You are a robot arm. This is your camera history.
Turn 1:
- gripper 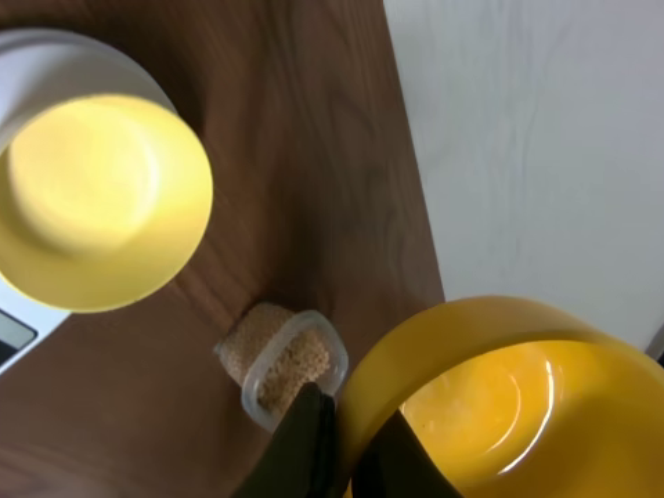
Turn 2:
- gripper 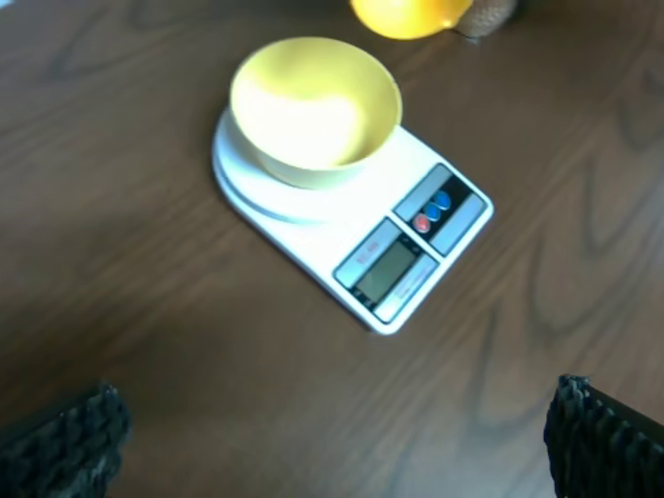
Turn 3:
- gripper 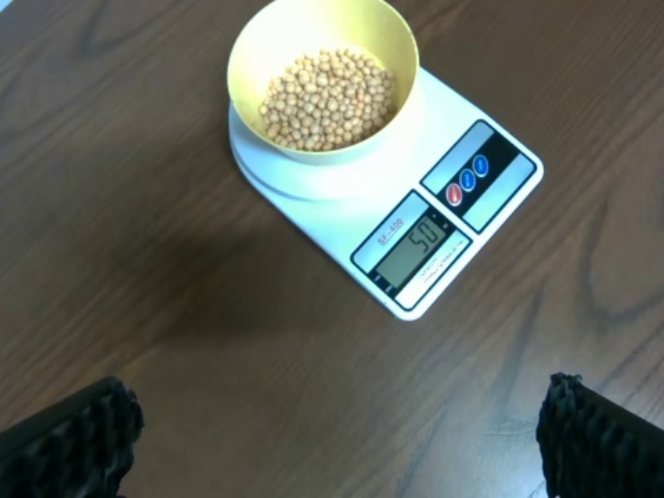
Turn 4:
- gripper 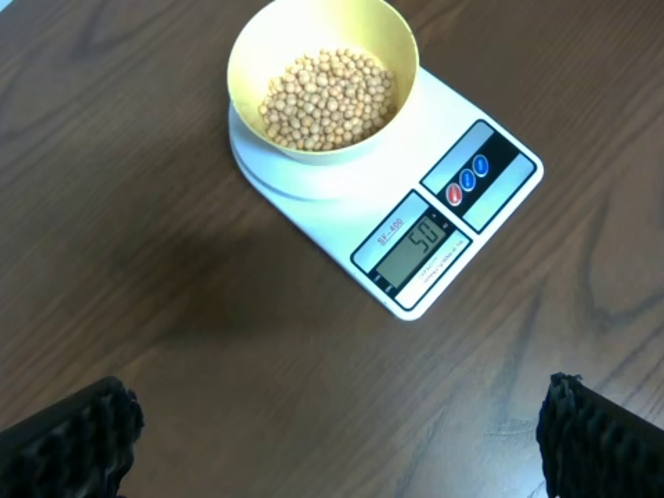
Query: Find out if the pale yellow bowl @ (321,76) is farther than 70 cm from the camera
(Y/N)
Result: N
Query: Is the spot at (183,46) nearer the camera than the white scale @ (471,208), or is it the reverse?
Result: The white scale @ (471,208)
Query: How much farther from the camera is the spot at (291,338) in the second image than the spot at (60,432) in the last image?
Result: 25 cm
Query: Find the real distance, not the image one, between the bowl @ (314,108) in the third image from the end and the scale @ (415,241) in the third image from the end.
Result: 13 cm
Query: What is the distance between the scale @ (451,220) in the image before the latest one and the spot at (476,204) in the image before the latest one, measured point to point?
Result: 2 cm
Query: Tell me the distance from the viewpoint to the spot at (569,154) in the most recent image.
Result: 33 cm
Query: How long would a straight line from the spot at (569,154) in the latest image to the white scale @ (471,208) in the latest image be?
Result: 9 cm
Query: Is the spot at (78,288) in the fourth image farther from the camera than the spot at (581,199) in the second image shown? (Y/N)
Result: N
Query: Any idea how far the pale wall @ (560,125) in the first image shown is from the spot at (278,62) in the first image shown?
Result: 29 cm
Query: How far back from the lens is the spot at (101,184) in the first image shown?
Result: 27 cm
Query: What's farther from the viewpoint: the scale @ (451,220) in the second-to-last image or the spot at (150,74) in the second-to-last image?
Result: The spot at (150,74) in the second-to-last image
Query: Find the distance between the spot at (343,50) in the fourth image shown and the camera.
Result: 32 cm
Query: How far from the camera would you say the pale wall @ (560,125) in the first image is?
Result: 45 cm
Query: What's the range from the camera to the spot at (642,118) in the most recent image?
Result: 33 cm
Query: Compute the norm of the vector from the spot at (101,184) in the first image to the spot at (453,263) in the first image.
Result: 66 cm
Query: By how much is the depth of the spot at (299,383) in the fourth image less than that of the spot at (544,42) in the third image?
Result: 5 cm
